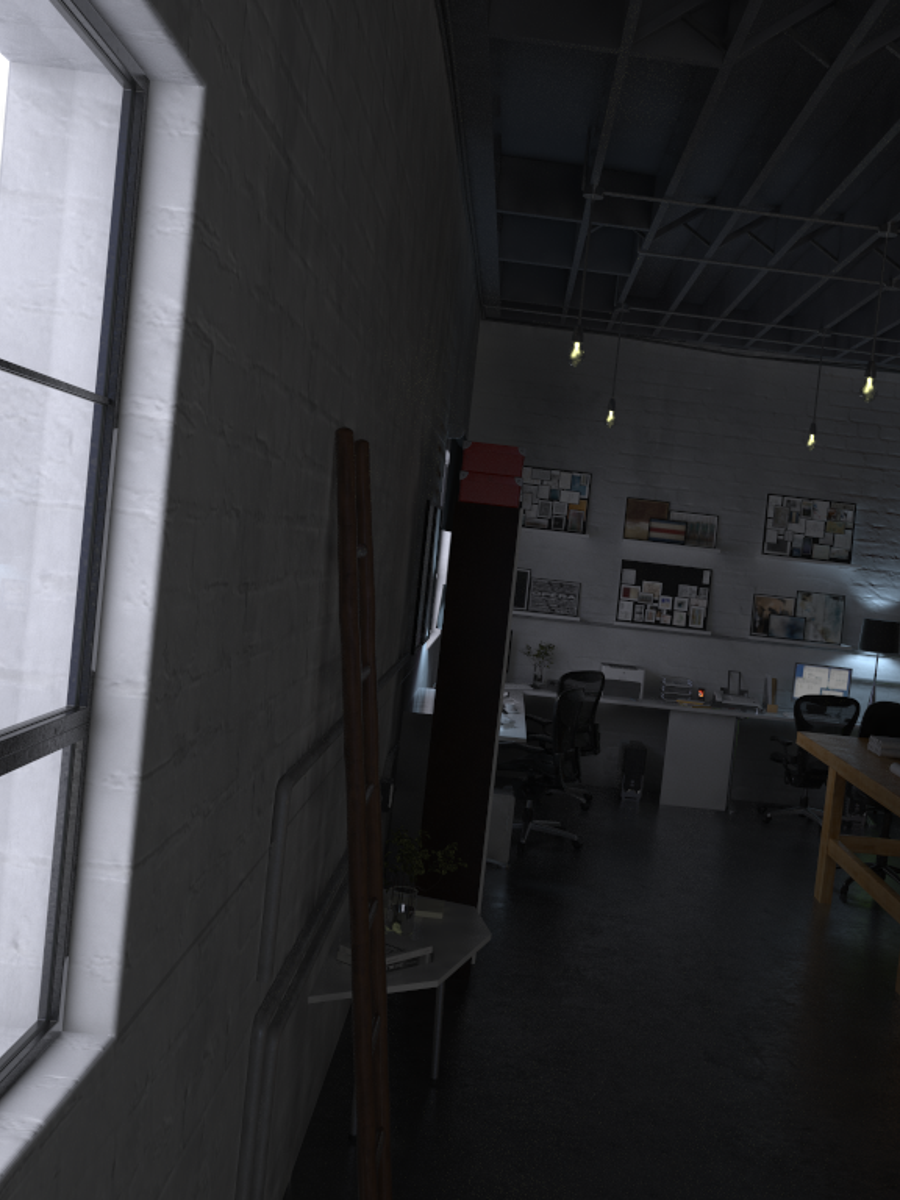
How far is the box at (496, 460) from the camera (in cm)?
597.5
